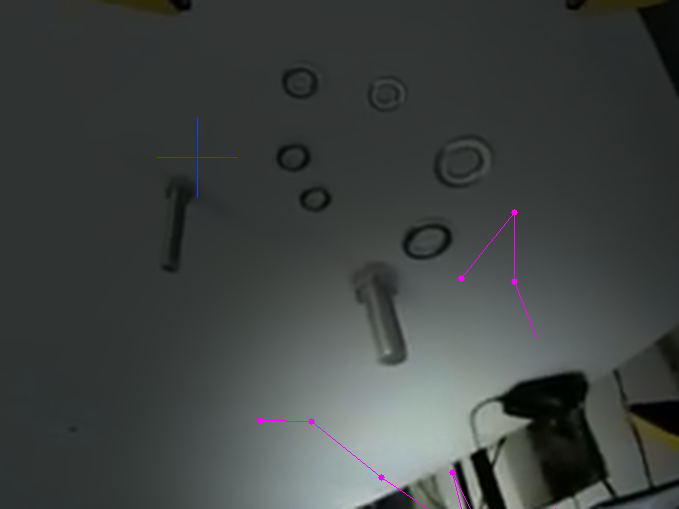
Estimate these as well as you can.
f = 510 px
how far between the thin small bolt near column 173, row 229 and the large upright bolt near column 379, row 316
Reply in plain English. The distance is about 142 mm.
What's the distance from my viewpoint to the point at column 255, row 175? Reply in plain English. Roughly 278 mm.
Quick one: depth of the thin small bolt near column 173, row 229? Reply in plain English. Around 247 mm.
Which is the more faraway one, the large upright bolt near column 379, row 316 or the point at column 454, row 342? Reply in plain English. Farther: the point at column 454, row 342
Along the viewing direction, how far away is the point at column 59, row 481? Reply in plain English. 571 mm, roughly.
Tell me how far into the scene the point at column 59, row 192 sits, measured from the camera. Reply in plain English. Estimated at 264 mm.
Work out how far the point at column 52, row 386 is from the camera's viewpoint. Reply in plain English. About 405 mm from the camera.
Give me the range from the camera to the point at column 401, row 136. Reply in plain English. The camera is 273 mm from the point at column 401, row 136.
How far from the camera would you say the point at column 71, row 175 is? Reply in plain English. I'd say 258 mm.
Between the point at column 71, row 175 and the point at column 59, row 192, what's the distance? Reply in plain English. ~16 mm
